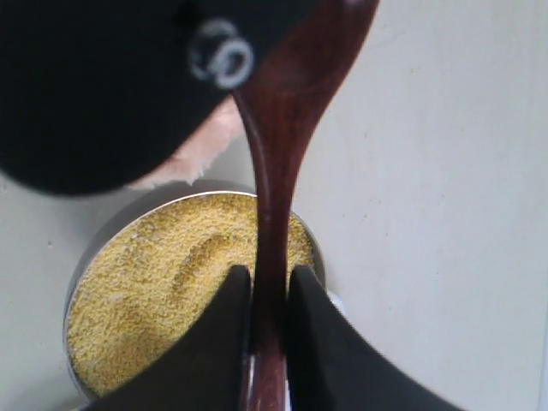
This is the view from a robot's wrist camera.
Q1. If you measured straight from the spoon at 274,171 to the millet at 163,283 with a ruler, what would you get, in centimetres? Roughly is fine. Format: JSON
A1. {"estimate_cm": 16}

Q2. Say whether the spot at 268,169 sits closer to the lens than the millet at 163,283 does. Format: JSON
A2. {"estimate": true}

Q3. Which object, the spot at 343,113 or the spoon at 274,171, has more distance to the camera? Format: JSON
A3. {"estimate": "spot at 343,113"}

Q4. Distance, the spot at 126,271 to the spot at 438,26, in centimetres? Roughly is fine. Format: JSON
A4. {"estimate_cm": 29}

